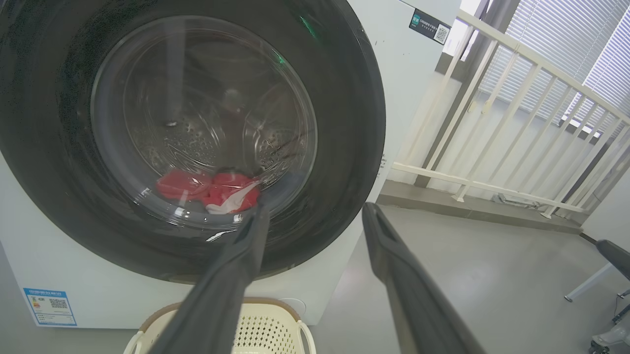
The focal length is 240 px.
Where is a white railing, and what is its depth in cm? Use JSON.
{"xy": [550, 198], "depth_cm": 196.0}
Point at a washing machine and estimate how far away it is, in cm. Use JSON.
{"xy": [167, 92], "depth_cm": 36.2}
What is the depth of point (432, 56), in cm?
35.6
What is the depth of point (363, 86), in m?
0.31
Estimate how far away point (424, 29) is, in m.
0.34
